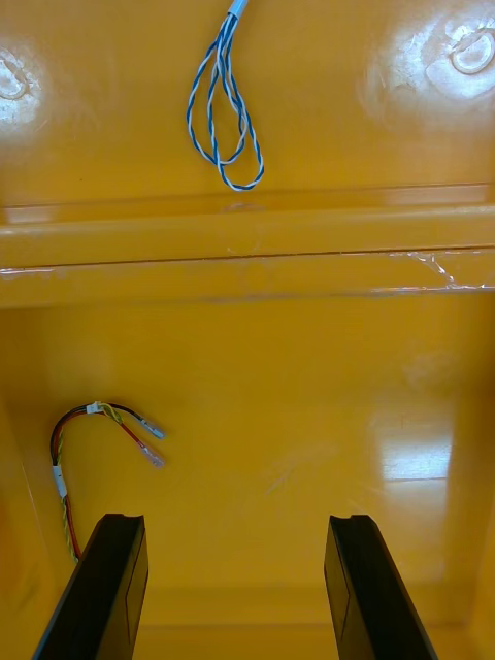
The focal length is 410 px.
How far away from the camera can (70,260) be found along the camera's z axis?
0.147 metres

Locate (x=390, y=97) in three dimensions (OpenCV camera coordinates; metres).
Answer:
(0.070, -0.107, 0.185)

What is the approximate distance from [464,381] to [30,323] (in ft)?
0.815

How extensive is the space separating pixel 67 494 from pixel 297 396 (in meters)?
0.164

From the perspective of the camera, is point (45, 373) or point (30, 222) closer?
point (30, 222)

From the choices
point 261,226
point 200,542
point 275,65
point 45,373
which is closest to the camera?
point 261,226

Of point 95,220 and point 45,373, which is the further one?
point 45,373

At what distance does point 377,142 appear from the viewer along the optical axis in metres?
0.192

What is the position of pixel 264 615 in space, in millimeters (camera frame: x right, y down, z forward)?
(19, 213, 301)

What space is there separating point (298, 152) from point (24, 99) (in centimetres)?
13.0

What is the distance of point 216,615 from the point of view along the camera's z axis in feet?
0.989

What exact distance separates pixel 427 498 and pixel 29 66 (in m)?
0.327

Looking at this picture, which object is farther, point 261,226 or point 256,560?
point 256,560

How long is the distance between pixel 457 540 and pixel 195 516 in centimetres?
18.1

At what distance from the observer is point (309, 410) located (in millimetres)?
241

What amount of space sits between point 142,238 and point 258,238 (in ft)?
0.134

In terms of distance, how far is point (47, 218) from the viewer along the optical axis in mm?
159

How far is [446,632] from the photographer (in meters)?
0.305

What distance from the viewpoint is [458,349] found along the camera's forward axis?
22.8 cm

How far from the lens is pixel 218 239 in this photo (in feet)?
0.473

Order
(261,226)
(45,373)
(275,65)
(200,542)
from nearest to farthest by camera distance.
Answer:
(261,226) < (275,65) < (45,373) < (200,542)

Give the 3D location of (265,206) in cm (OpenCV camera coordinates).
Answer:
(1.1, -4.9, 16.4)

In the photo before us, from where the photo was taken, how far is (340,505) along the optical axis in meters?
0.266
